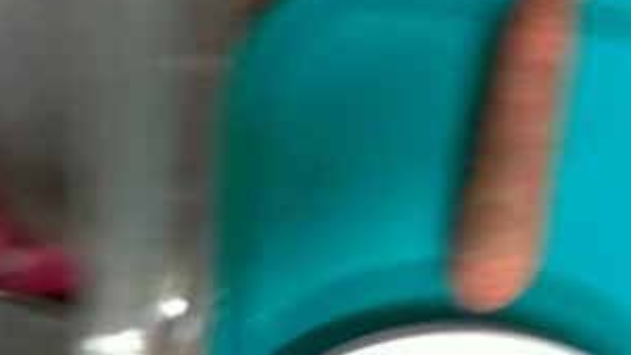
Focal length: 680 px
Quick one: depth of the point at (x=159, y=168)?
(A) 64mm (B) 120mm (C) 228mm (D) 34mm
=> C
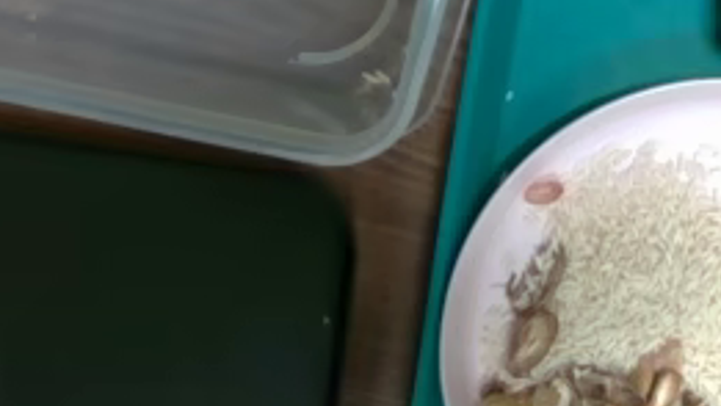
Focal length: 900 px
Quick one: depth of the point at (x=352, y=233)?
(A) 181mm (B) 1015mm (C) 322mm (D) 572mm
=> C
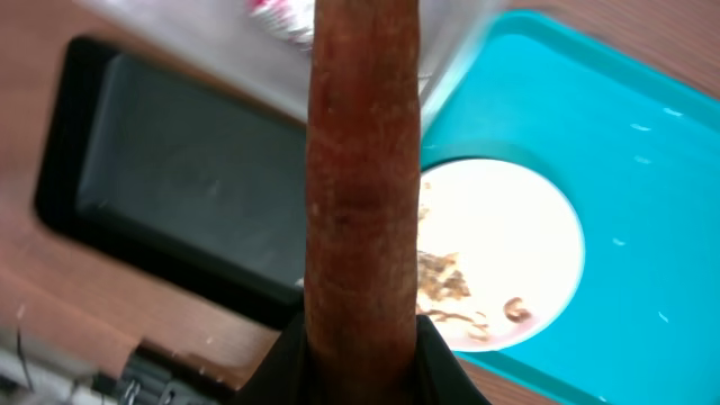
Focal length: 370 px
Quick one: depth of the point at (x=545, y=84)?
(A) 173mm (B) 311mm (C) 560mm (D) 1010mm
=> B
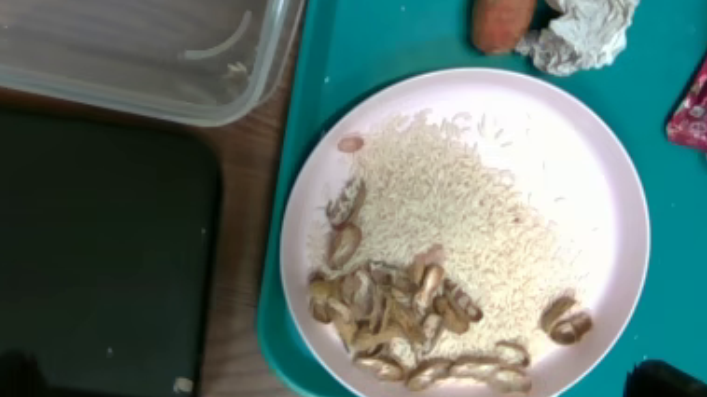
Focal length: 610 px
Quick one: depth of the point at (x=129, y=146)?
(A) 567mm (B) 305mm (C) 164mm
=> B
